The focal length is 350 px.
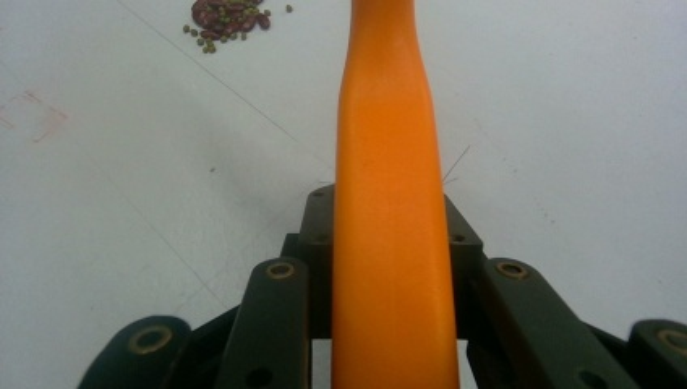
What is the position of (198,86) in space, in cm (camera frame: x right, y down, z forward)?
(-9.6, -7.2, 23.3)

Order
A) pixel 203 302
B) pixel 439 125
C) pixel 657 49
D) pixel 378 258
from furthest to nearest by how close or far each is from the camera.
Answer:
pixel 657 49 > pixel 439 125 > pixel 203 302 > pixel 378 258

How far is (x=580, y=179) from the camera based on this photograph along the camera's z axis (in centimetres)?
20.0

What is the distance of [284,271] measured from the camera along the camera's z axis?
0.250 ft

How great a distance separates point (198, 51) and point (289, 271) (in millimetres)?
228

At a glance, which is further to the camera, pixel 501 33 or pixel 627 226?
pixel 501 33

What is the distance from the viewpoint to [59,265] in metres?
0.180

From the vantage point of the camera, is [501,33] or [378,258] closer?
[378,258]

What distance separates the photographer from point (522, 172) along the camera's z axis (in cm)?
20.2

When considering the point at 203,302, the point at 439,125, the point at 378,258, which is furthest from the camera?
the point at 439,125

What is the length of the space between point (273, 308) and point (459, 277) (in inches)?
1.65

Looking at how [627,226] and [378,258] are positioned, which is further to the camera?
[627,226]

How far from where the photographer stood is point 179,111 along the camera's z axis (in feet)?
0.735

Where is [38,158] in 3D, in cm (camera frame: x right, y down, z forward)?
(-18.2, -2.2, 20.9)

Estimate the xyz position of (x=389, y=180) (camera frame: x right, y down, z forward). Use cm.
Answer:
(1.0, -0.3, 7.7)

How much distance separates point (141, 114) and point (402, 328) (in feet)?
0.735

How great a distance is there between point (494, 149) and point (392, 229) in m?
0.161

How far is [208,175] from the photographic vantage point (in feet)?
0.664

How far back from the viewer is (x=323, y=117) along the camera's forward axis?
0.724 feet

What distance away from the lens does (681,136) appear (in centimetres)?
21.1

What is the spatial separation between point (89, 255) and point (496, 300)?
0.199 m

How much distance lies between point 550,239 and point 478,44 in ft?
0.478

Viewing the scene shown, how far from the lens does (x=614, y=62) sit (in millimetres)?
238
